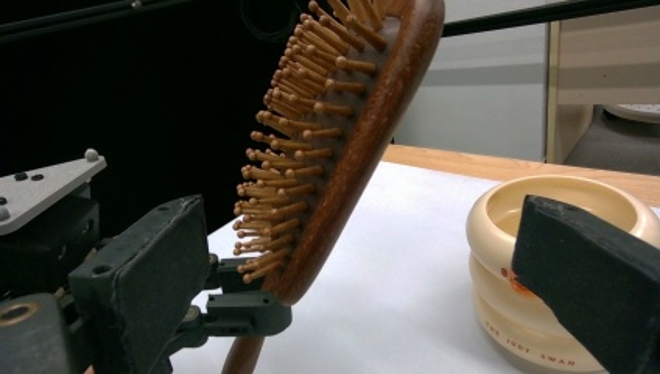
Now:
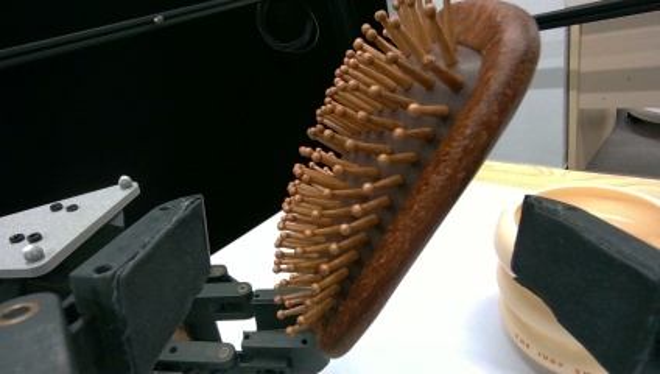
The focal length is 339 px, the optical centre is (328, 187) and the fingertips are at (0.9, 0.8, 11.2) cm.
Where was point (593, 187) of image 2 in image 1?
[564, 178]
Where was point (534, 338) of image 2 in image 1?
[504, 326]
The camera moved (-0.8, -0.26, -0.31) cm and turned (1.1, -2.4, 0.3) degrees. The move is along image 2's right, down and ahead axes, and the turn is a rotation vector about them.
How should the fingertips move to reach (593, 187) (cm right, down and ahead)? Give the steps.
In image 1: (564, 178)
Lens distortion: small
With the camera's turn undone = (564, 178) rotated by (-1.1, 2.4, -0.3) degrees = (586, 183)
Disparity in x = 586 - 593 = -7 px, too small to triangulate
Depth by eye ≈ 22.6 cm
Right of the camera ≈ 17.9 cm
Down from the camera ≈ 0.0 cm
From the fingertips = (right, down, depth) - fingertips = (17.9, 0.0, 22.6) - (0.9, 0.8, 11.2) = (17.0, -0.8, 11.4) cm
Would closing now pinch that exact spot? no
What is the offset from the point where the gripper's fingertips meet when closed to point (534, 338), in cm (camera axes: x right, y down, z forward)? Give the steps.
In image 1: (504, 326)
Lens distortion: small
With the camera's turn undone = (504, 326) rotated by (-1.1, 2.4, -0.3) degrees = (525, 336)
Disparity in x = 525 - 534 = -9 px, too small to triangulate
Depth by eye ≈ 21.9 cm
Right of the camera ≈ 13.5 cm
Down from the camera ≈ 9.9 cm
From the fingertips = (right, down, depth) - fingertips = (13.5, 9.9, 21.9) - (0.9, 0.8, 11.2) = (12.6, 9.1, 10.7) cm
Would closing now pinch that exact spot? no
